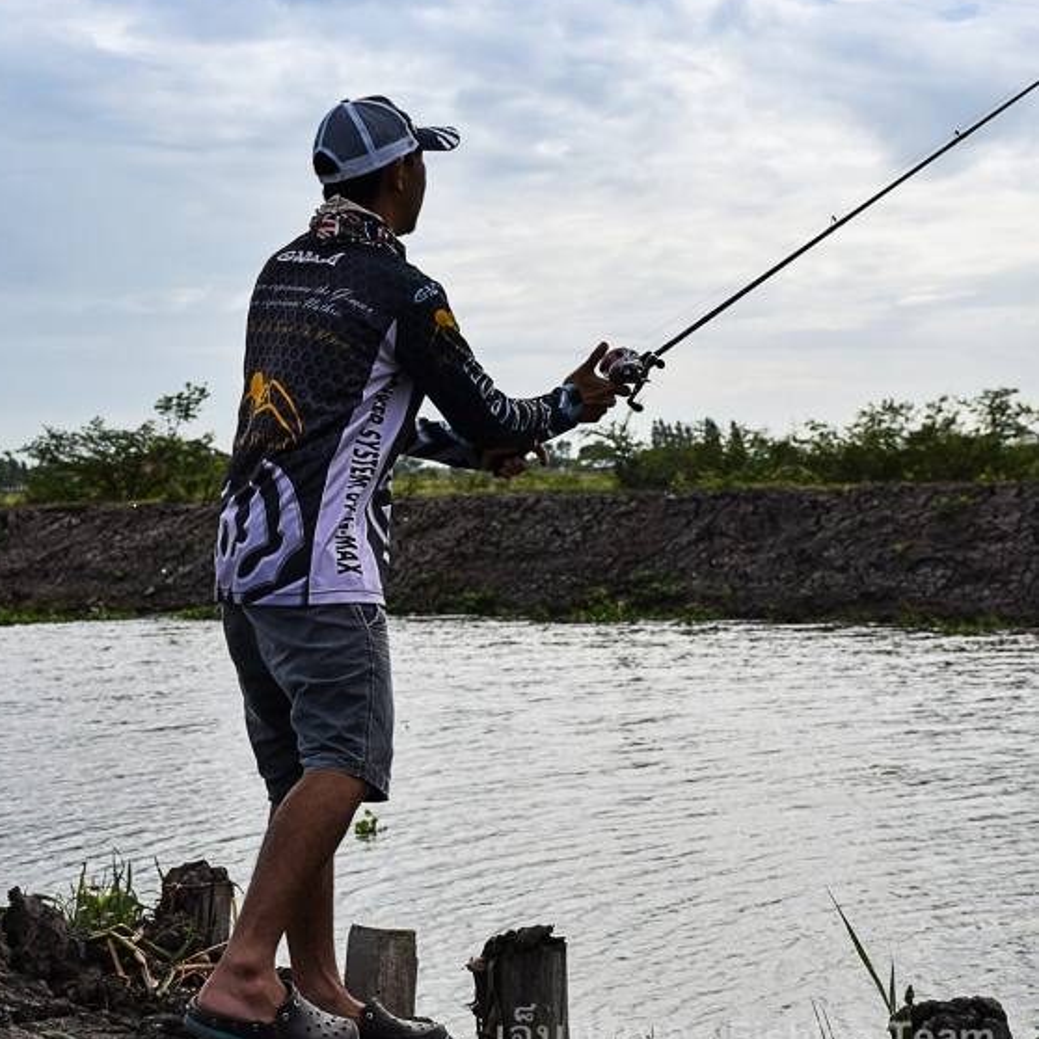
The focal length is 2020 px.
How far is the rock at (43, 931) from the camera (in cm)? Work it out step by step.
Edges: (46, 897), (46, 983)
Actual size ≈ 25.3 cm
Size in the image = 983 − 897 = 86 px
Depth = focal length × actual size ÷ size in the image = 2020 × 25.3 ÷ 86 = 594.3 cm
